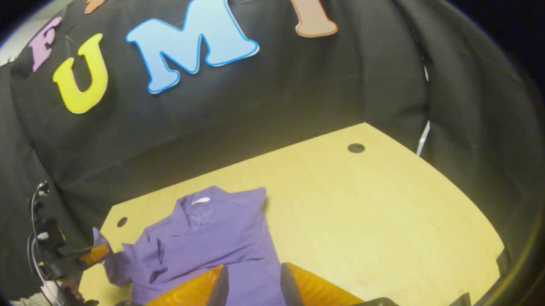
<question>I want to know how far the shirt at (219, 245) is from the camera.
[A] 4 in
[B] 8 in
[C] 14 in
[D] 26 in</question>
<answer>[C] 14 in</answer>
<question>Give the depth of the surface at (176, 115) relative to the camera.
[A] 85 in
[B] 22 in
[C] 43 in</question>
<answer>[B] 22 in</answer>
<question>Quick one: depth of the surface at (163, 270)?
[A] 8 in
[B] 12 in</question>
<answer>[B] 12 in</answer>
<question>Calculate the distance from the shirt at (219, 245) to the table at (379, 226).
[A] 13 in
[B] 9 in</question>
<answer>[A] 13 in</answer>
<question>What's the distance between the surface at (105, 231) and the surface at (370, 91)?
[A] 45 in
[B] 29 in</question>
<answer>[A] 45 in</answer>
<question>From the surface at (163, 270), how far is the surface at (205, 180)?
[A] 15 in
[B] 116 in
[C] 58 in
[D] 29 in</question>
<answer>[A] 15 in</answer>
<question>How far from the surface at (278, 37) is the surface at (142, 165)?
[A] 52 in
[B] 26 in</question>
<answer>[B] 26 in</answer>
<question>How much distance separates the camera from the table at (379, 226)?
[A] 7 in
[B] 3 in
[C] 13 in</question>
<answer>[C] 13 in</answer>
